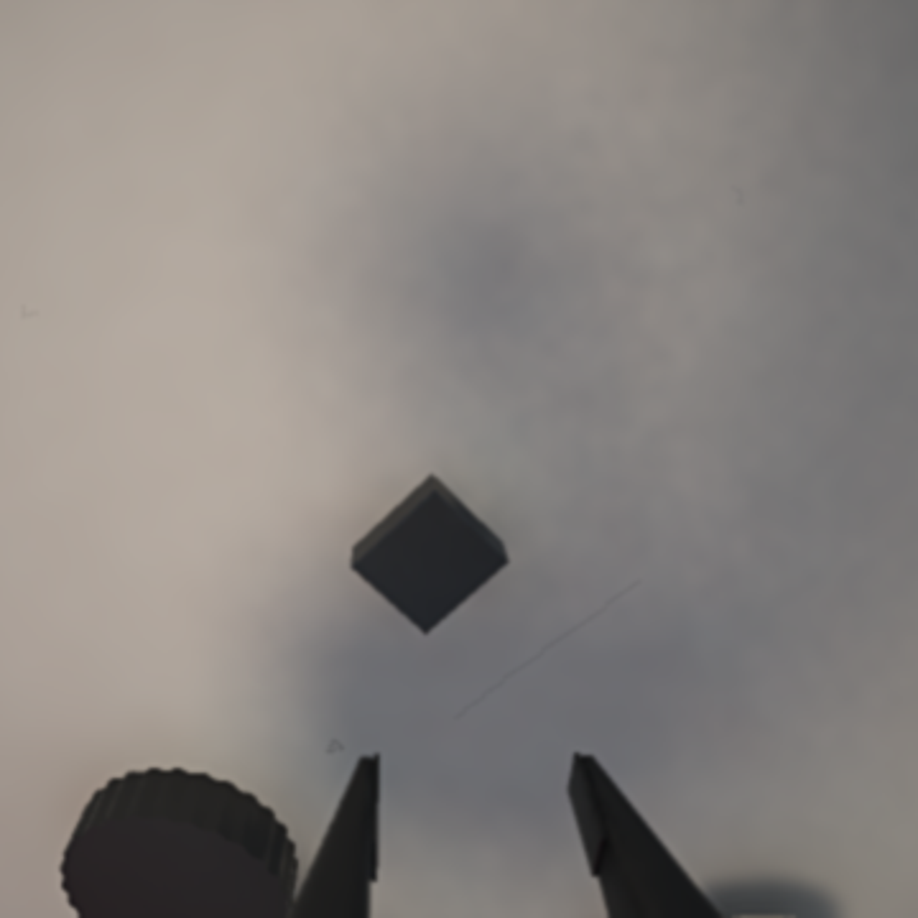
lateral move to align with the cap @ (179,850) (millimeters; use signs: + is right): -63
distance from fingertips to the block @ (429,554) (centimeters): 4.7
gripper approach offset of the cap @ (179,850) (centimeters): 3.4
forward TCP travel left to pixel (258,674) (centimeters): 5.4
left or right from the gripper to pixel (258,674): left
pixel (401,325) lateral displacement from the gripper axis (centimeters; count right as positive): -1.2
